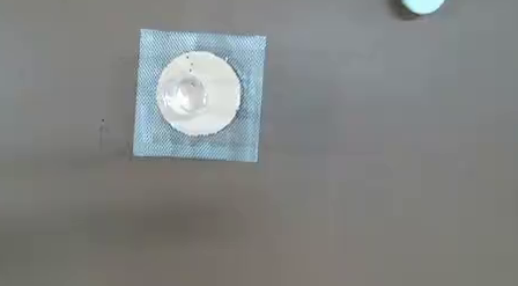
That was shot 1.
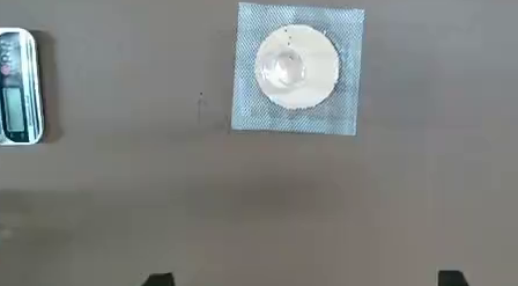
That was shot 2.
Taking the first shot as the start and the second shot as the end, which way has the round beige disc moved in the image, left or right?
right

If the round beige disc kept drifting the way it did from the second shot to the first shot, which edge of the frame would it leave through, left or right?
left

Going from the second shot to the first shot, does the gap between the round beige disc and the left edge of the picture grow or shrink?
shrink

